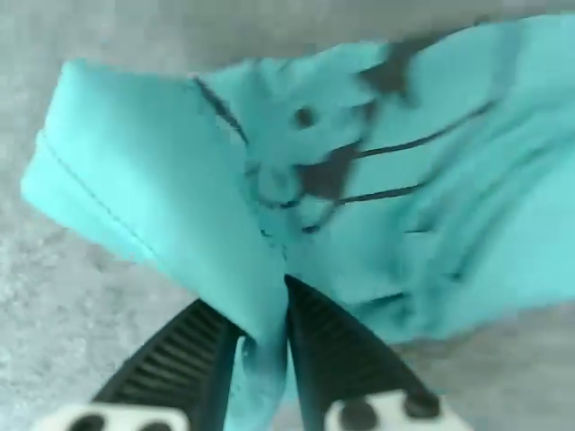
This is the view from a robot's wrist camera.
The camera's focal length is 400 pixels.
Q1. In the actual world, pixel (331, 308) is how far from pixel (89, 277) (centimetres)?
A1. Roughly 13.8cm

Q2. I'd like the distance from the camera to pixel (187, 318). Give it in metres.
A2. Roughly 0.108m

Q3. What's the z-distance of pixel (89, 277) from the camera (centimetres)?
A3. Roughly 20.0cm

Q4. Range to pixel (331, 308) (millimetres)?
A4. Roughly 116mm

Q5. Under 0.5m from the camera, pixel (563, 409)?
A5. Yes

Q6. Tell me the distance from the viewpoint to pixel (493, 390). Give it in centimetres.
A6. Roughly 21.8cm

